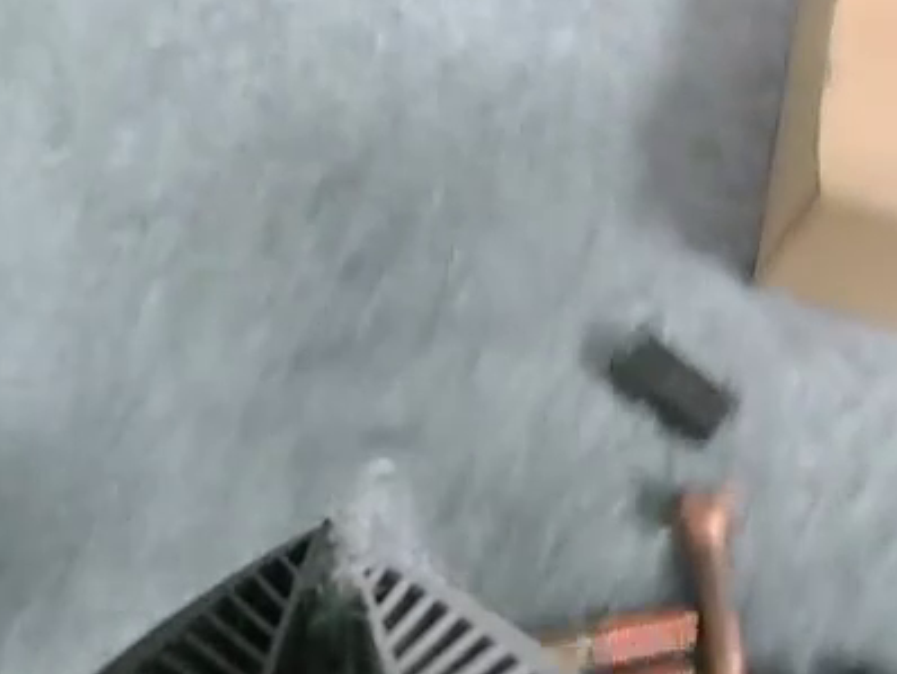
longest extent of the lone sleeve near (668,382): 3.3 centimetres
the lone sleeve near (668,382) depth: 26.7 centimetres
Euclidean the lone sleeve near (668,382)–the bolts near (645,639): 6.7 centimetres
the lone sleeve near (668,382) physical width: 1.6 centimetres
the bolts near (645,639) depth estimate: 24.1 centimetres
